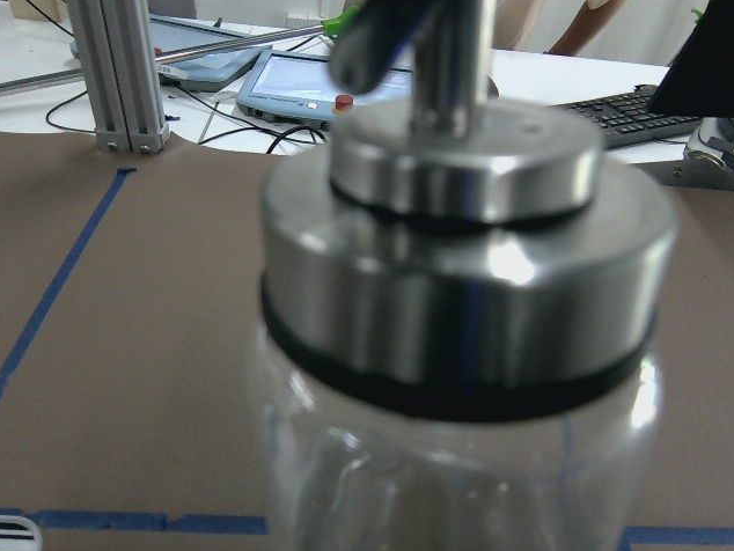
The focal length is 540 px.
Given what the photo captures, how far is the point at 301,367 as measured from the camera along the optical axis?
29.3 cm

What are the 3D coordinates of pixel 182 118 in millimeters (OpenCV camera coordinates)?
(-285, -242, 826)

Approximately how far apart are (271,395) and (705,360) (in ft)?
1.135

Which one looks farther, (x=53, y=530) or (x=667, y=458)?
(x=667, y=458)

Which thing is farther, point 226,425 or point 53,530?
point 226,425

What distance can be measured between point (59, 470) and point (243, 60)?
79.2 centimetres

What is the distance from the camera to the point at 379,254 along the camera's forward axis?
0.865 ft

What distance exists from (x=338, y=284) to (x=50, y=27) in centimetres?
107.6

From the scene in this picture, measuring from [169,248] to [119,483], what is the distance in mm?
212

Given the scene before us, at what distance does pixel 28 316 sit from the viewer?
39.7 cm

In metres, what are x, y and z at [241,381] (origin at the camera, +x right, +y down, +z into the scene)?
(-0.088, 0.074, 0.374)

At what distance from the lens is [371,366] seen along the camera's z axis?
0.887 ft

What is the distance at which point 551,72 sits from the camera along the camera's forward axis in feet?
3.600

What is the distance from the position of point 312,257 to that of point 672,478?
0.280 m

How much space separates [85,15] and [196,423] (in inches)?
14.43

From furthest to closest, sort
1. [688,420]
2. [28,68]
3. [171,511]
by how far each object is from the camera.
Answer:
[28,68]
[688,420]
[171,511]

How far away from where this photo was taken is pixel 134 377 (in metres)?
0.367

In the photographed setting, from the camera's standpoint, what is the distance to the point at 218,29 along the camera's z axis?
101.5 centimetres

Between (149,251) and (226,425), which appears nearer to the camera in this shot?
(226,425)

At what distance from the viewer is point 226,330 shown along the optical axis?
406 millimetres

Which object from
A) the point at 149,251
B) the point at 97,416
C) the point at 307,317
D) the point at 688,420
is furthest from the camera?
the point at 149,251

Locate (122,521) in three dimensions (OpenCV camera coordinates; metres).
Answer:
(-0.137, 0.137, 0.299)

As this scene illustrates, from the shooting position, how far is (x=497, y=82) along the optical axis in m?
1.029
